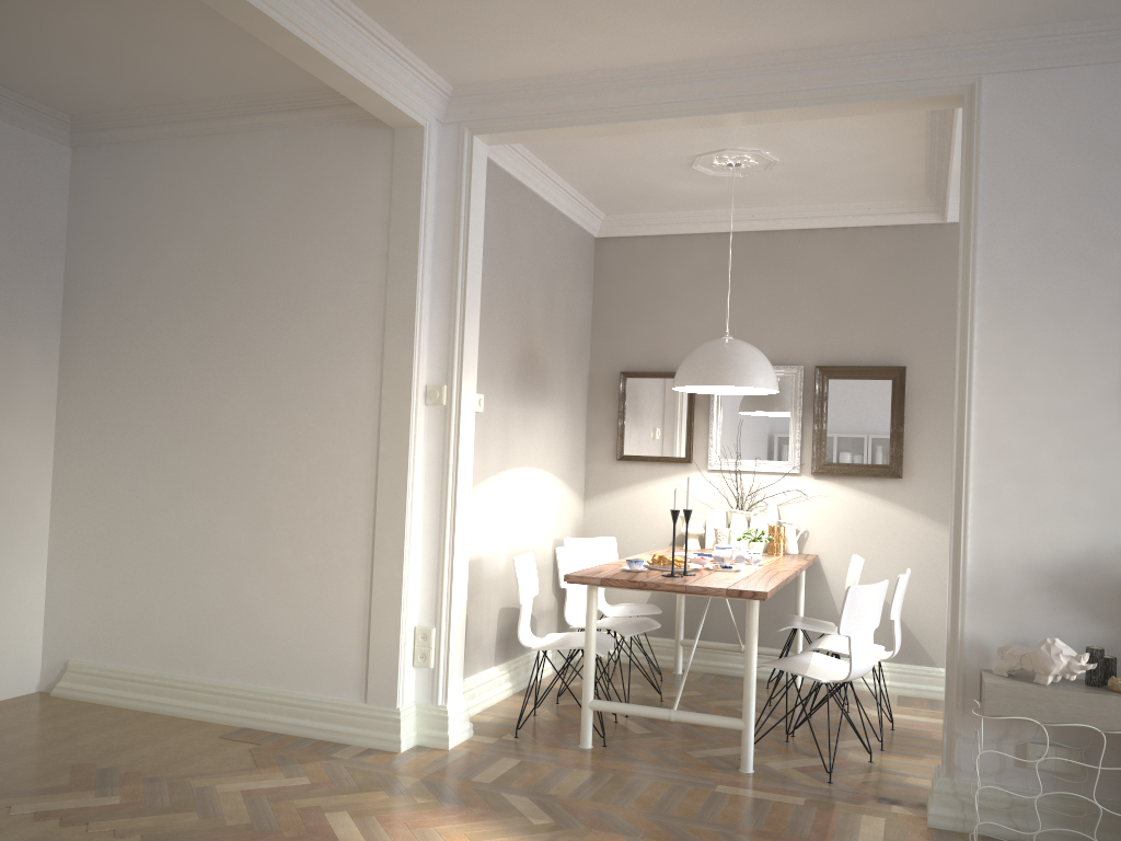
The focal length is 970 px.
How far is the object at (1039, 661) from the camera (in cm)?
315.0
